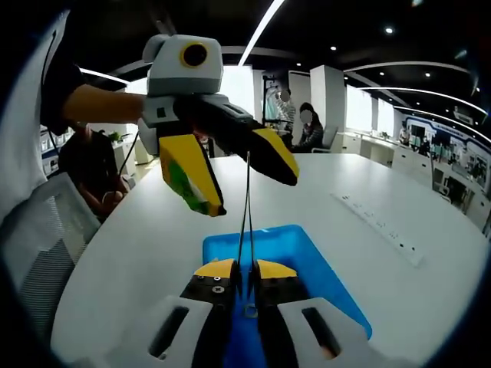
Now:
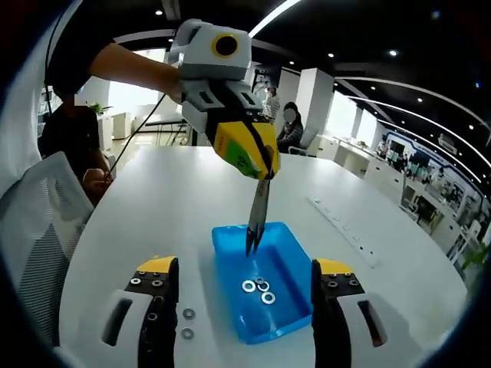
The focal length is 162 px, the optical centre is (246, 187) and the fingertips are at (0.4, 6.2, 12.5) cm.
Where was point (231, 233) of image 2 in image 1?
[229, 241]
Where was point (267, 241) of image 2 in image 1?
[281, 247]
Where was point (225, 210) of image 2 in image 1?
[241, 216]
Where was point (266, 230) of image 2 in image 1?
[276, 235]
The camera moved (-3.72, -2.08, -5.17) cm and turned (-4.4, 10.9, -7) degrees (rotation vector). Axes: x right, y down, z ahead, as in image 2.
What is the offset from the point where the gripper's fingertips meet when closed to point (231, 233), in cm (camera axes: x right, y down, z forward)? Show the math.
Match in image 1: (229, 241)
Lens distortion: small
Corrected for the turn = (229, 241) rotated by (4.4, -10.9, 7) degrees = (192, 225)
Disparity in x = 192 − 231 = -39 px
Pixels from centre = 192 − 246 = -54 px
Depth = (focal length × move right − pixels from centre × move ahead) ÷ disparity = (162 × (-3.72) − (-54) × (-5.17)) ÷ (-39) = (-602.64 − 279.18) ÷ (-39) = -881.82 ÷ (-39) = 22.6 cm
Right of the camera ≈ -2.2 cm
Down from the camera ≈ 6.6 cm
From the fingertips = (right, down, depth) − fingertips = (-2.2, 6.6, 22.6) − (0.4, 6.2, 12.5) = (-2.6, 0.4, 10.1) cm
Would the fingertips close on that exact spot? no
